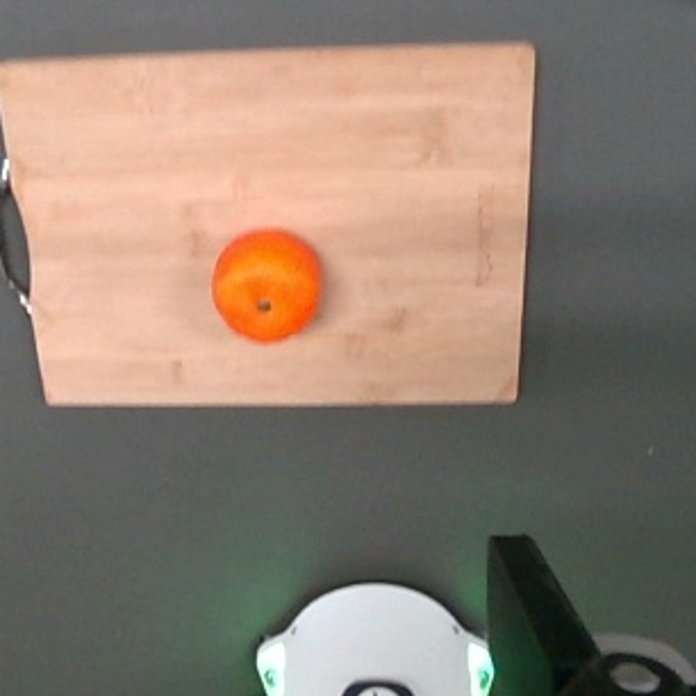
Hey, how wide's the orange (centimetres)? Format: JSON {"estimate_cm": 6}
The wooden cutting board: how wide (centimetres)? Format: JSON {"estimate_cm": 32}
